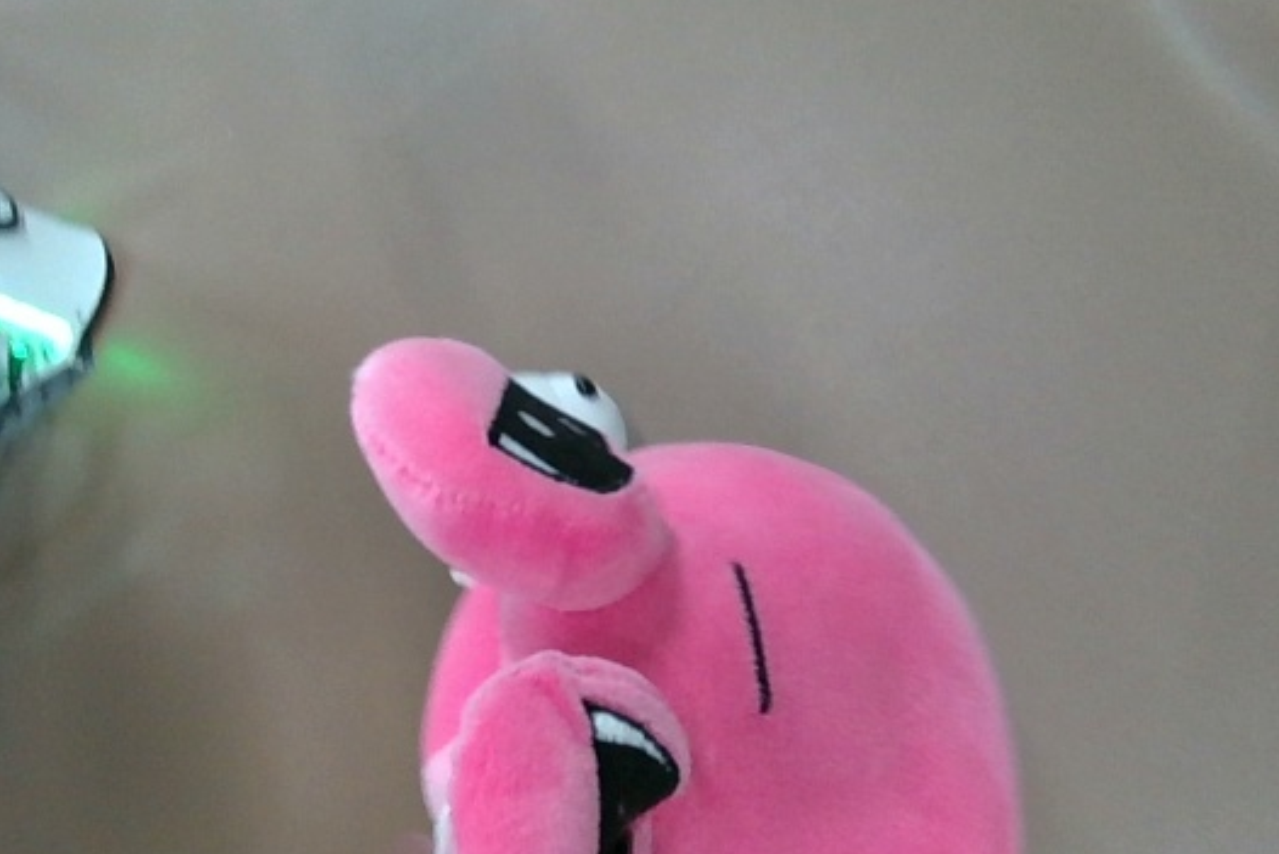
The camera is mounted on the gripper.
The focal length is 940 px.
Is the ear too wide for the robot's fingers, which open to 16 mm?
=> yes
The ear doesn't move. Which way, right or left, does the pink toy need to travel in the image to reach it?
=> left
